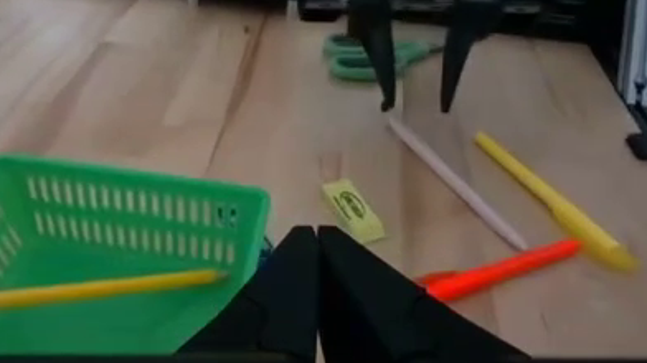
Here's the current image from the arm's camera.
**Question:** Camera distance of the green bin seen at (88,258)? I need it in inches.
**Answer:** 11.4 in

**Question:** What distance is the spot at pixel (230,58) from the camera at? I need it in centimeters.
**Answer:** 47.1 cm

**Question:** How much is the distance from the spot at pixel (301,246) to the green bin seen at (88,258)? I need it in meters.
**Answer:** 0.237 m

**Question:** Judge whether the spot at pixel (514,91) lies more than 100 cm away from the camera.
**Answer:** no

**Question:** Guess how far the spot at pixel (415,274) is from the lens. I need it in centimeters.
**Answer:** 31.5 cm

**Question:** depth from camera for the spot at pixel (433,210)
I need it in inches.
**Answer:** 14.0 in

